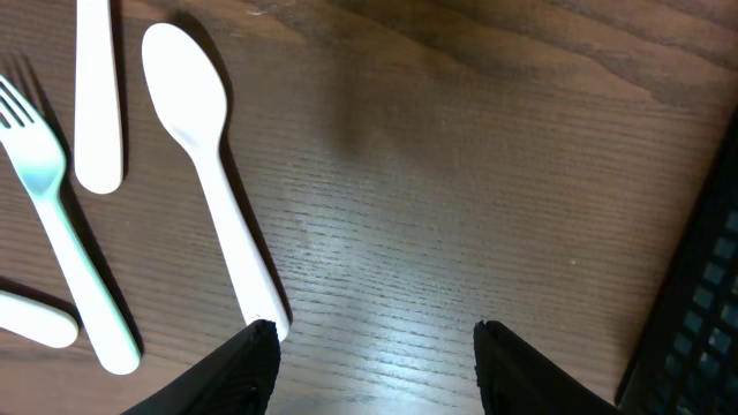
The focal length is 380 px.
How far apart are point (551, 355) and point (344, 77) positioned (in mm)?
183

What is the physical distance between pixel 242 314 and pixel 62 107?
13.3cm

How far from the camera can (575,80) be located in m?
0.170

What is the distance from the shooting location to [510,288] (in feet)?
0.642

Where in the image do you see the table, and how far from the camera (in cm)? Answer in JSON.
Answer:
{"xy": [381, 288], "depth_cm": 19.7}

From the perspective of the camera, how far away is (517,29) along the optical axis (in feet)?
0.541

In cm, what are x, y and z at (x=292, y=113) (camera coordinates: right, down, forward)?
(-3.7, -4.4, 17.5)

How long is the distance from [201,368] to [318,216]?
0.123m

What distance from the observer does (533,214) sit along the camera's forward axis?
7.31 inches

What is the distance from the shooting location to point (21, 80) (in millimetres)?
173

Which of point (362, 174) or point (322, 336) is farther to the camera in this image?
point (322, 336)

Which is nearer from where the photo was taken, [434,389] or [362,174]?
[362,174]

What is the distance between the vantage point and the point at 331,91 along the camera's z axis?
0.173m

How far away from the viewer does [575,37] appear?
0.542 ft

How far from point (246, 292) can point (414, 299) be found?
87 mm

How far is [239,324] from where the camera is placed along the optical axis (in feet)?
0.666

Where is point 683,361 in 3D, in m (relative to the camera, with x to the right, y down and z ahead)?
(0.151, 0.074, 0.180)
